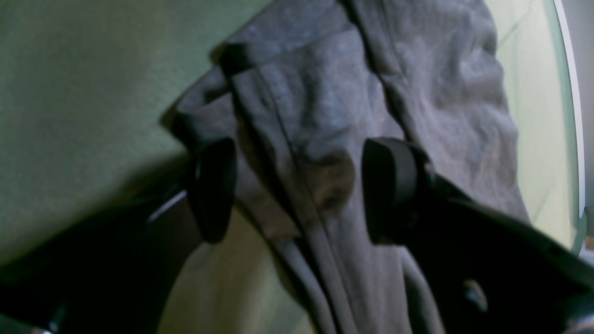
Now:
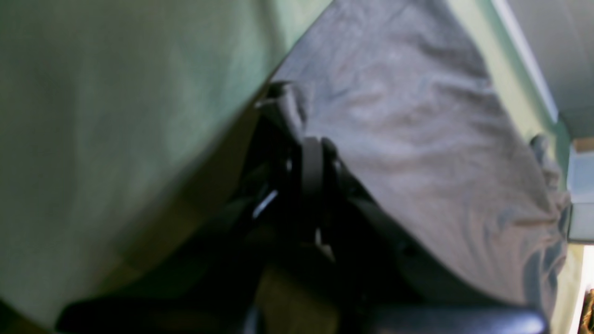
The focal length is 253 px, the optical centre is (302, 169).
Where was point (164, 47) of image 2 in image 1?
[125, 55]
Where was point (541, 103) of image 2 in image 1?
[578, 195]
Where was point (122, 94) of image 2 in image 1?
[14, 132]
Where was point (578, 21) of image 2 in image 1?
out of view
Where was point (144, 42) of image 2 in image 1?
[87, 41]
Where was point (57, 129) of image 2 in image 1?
out of view
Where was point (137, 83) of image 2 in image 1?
[51, 114]
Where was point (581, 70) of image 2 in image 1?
out of view
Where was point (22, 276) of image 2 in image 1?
out of view
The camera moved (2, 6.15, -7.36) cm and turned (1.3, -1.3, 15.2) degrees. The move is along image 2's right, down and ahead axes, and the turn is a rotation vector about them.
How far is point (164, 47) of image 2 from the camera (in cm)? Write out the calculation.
Match in image 1: (125, 55)
Lens distortion: small
Without the rotation = (125, 55) rotated by (-1.3, 1.3, -15.2) degrees = (112, 112)
Parallax in y = 112 - 47 = 65 px
Pixels from centre = 112 - 169 = -57 px
Depth = (focal length * move down - pixels from centre * move ahead) / parallax = (253 * 6.15 - (-57) * (-7.36)) / 65 = (1555.95 - 419.52) / 65 = 1136.43 / 65 = 17.5 cm
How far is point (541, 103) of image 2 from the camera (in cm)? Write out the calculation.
Match in image 1: (578, 195)
Lens distortion: too large to triangulate
Estimated depth ~ 53.5 cm
